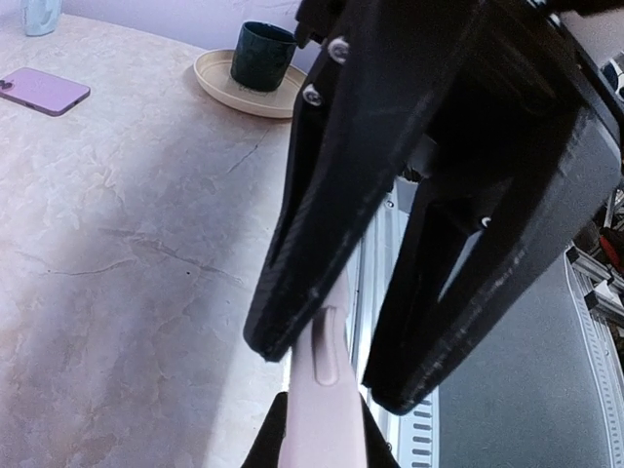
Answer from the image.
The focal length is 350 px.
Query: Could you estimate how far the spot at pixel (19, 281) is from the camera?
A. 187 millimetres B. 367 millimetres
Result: A
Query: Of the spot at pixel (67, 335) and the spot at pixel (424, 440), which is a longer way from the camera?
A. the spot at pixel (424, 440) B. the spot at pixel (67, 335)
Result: A
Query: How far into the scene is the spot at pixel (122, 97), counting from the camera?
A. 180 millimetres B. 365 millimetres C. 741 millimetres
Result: B
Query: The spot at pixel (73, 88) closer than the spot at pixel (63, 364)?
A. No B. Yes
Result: A
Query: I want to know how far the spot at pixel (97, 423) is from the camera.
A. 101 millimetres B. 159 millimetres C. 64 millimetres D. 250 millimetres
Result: B
